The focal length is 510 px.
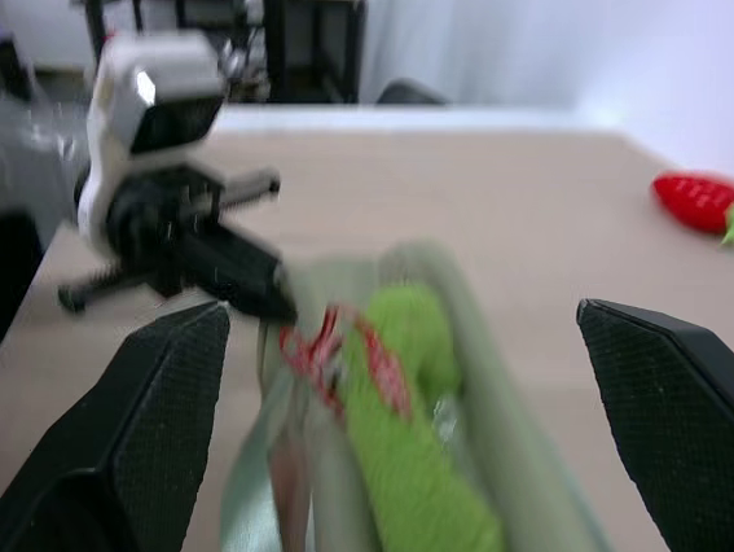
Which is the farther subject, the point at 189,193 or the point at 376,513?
the point at 189,193

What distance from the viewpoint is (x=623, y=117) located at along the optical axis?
2.594 ft

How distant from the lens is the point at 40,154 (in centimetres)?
24.4

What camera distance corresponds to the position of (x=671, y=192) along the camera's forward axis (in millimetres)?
558

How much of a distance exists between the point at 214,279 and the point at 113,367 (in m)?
0.139

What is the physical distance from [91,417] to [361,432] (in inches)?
2.50

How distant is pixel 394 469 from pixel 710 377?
0.200 feet

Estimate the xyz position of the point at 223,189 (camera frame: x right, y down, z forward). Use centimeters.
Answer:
(-6.8, -4.0, 23.7)

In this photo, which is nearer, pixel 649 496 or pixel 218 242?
pixel 649 496

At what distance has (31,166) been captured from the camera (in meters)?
0.251

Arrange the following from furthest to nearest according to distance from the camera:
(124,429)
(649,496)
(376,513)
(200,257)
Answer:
(200,257), (376,513), (649,496), (124,429)

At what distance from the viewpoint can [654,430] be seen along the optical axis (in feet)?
0.262

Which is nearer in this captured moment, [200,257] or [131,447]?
[131,447]

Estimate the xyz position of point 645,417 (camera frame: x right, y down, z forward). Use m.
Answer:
(0.044, 0.023, 0.082)

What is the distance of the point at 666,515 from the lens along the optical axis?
0.254 feet

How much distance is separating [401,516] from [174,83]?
0.171 meters

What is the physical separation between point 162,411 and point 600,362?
7.7 centimetres

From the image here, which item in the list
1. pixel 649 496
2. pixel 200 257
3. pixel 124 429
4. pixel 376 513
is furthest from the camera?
pixel 200 257

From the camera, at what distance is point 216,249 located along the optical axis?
0.215m

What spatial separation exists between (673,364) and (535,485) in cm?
5.0

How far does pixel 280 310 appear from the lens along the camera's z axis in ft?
0.656

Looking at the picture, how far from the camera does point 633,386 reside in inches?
3.35

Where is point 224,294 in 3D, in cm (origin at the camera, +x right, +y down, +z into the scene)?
(-5.9, 0.8, 20.9)
